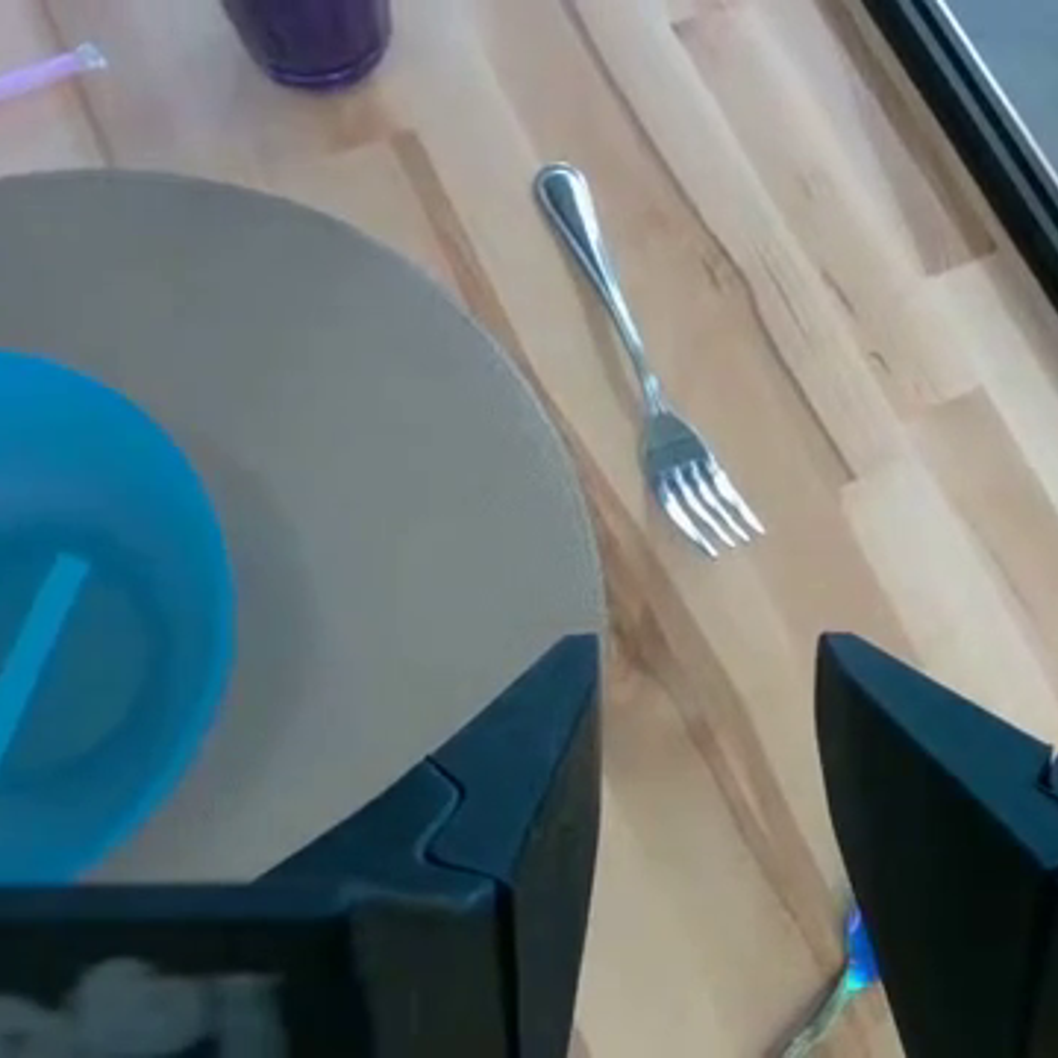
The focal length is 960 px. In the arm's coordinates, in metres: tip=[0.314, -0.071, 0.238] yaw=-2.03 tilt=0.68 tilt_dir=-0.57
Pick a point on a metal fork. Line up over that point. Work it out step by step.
Metal fork: at (677, 454)
Where the gripper would land: (606, 783)
Gap right in the image ≈ 0.027 m
Gap up in the image ≈ 0.127 m
Image right, in the arm's axes = (cos(yaw), sin(yaw)) = (cos(-2.03), sin(-2.03)) = (-0.443, -0.896)
Image up, in the arm's axes = (-sin(yaw), cos(yaw)) = (0.896, -0.443)
Move = gap right * image right + gap up * image up = 0.027 * (-0.443, -0.896) + 0.127 * (0.896, -0.443) = (0.102, -0.080) m
Target = tip + move = (0.314, -0.071) + (0.102, -0.080) = (0.416, -0.151) m
Length of the move = sqrt(0.102^2 + (-0.080)^2) = 0.130 m
Lined up before the move (within 0.02 m)? 0.130 >= 0.02, so no
